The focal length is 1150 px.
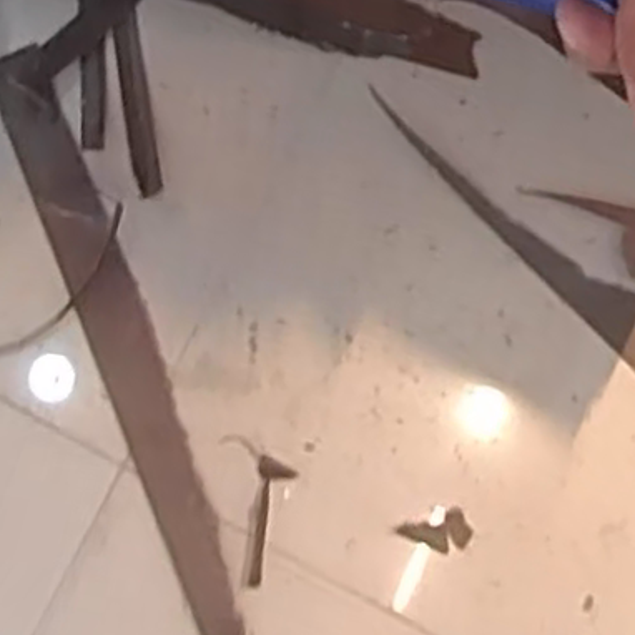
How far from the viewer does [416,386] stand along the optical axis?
2.349ft

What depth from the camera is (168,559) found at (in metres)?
0.692

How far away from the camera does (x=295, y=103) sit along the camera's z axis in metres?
0.743

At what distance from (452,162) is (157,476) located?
0.884 ft

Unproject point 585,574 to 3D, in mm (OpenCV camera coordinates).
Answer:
(155, 148, 705)

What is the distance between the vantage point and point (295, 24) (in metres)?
0.742

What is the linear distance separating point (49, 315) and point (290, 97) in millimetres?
209

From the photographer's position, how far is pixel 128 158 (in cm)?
72.1

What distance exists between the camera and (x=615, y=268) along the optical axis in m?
0.728

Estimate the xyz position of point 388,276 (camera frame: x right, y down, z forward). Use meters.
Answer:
(0.044, -0.026, 0.726)

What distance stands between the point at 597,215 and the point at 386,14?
187mm

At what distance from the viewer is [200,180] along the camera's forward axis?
2.387ft

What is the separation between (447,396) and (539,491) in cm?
7.6

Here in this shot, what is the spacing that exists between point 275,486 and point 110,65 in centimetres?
28.8

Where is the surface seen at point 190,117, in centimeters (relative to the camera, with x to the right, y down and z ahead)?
(-8.2, -13.0, 73.4)

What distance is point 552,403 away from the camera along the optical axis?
2.355 feet

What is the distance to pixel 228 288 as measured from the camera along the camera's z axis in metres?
0.720

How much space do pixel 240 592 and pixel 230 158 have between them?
0.264 metres
